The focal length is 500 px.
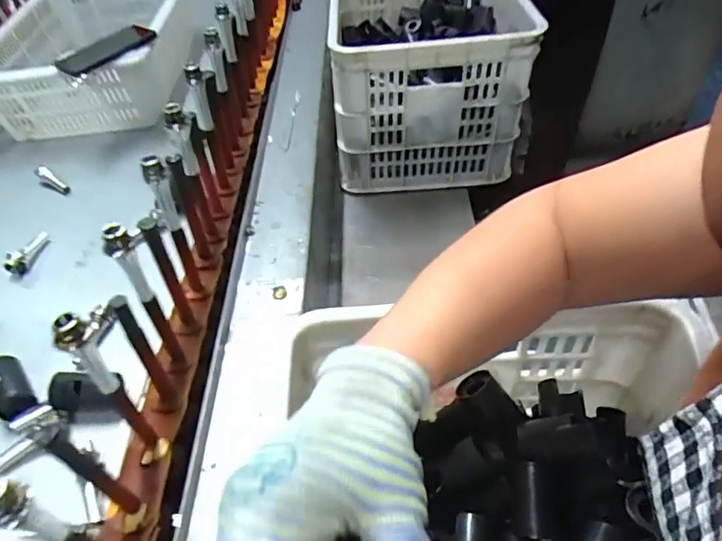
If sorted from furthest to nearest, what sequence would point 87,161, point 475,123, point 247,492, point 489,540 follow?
1. point 475,123
2. point 87,161
3. point 489,540
4. point 247,492

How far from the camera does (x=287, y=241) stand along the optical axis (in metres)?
0.676

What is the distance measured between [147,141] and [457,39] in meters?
0.481

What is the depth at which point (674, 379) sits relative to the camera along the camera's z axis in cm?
45.6

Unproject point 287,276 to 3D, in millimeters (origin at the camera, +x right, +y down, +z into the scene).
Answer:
(-94, 9, 633)

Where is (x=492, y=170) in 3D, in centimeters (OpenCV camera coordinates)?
(24.7, -18.5, 100.3)

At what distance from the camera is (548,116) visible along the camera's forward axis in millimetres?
1684

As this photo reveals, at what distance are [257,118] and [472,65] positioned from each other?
362mm

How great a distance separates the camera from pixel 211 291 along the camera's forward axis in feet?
1.963

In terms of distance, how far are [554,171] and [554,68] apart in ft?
1.352

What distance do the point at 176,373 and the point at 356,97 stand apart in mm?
564

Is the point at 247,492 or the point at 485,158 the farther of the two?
the point at 485,158

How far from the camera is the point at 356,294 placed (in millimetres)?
799

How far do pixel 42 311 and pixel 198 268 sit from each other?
0.698 feet

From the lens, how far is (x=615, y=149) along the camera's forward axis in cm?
190.6

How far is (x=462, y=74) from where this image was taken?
2.812 ft

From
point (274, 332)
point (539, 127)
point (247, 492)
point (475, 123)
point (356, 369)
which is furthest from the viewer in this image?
point (539, 127)

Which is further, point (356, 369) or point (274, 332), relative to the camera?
point (274, 332)

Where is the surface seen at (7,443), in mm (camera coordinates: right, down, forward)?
(-356, 174, 468)

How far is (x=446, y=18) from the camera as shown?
1.074 metres

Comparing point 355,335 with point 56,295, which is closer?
point 355,335

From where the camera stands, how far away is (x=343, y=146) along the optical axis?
936 millimetres

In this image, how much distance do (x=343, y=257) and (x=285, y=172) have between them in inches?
6.93
